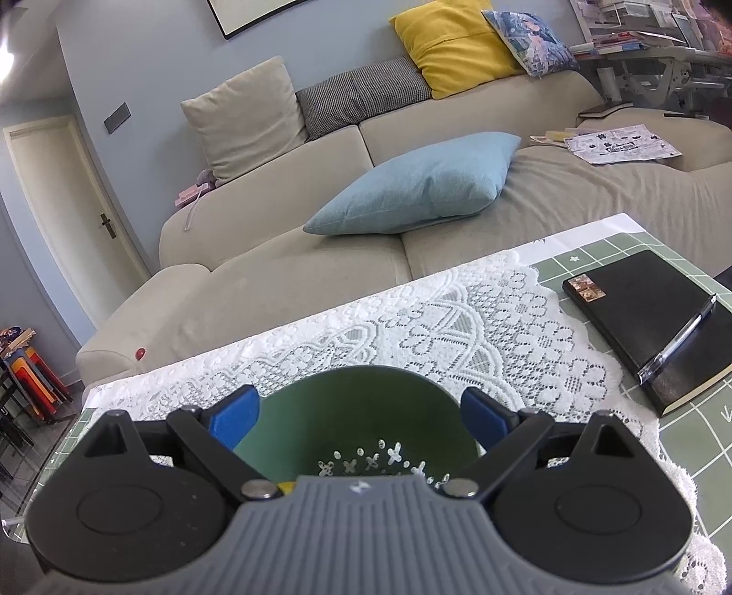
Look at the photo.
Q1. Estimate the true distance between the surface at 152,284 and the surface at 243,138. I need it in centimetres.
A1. 65.7 cm

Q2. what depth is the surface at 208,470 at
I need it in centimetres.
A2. 6.1 cm

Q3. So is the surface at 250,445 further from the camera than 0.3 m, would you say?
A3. No

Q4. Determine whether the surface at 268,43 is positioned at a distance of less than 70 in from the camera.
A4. Yes

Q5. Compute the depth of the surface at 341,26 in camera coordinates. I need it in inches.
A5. 40.3 in

